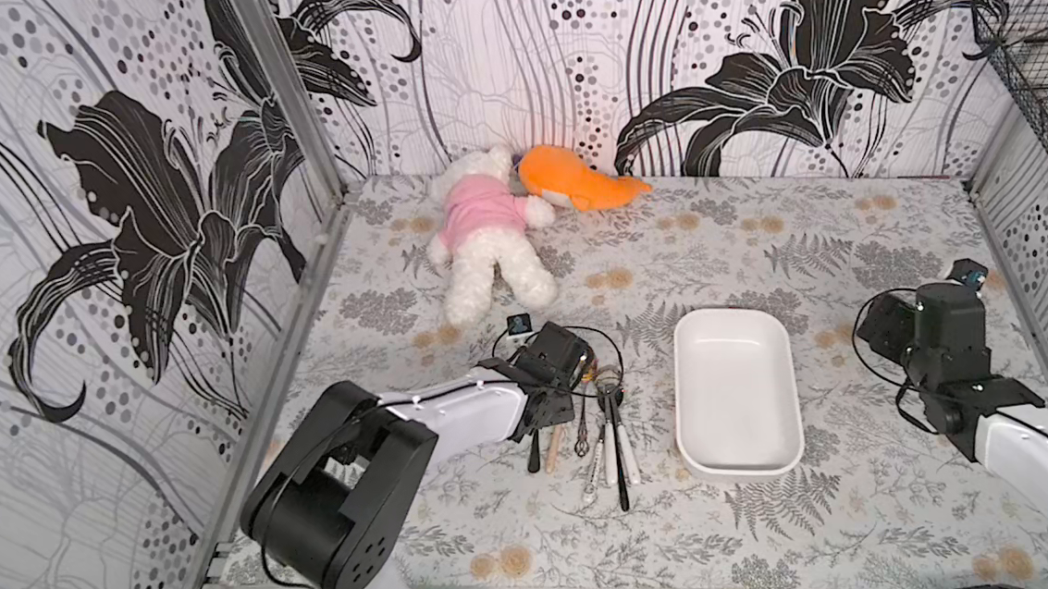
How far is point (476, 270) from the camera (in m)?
1.052
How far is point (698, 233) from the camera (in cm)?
117.0
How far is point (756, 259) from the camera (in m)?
1.135
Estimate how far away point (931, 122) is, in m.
1.187
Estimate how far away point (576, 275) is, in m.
1.116
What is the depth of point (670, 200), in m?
1.215
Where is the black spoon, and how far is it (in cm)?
(616, 464), 90.0 cm
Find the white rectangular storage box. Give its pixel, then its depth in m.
(736, 409), 0.944 m
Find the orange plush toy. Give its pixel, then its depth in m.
(554, 171), 1.169 m
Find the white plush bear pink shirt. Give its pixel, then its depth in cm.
(484, 227), 104.9 cm
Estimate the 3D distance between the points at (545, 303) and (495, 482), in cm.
27.7
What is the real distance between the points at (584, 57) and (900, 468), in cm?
76.1
